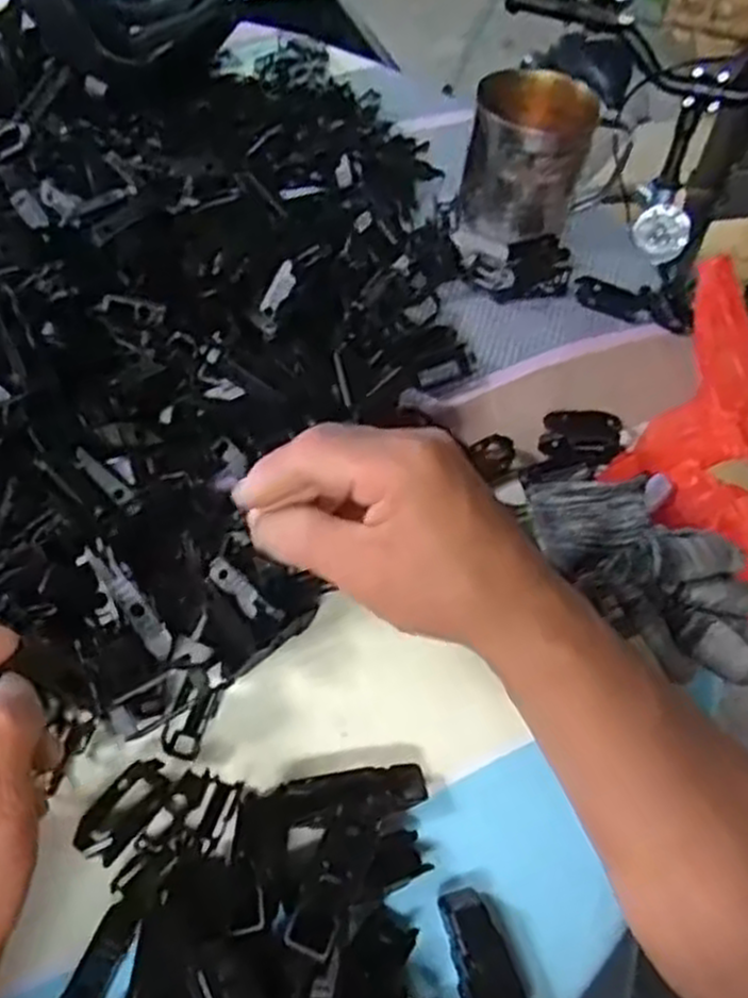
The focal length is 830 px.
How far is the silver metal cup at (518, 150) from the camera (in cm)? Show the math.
Edge pixels: (533, 68), (498, 255)
Physical size ~ 14.3 cm
Size in pixels = sqrt((533 - 498)**2 + (255 - 68)**2) = 190 px
Depth = focal length * physical size / size in pixels = 830 * 14.3 / 190 = 62.5 cm
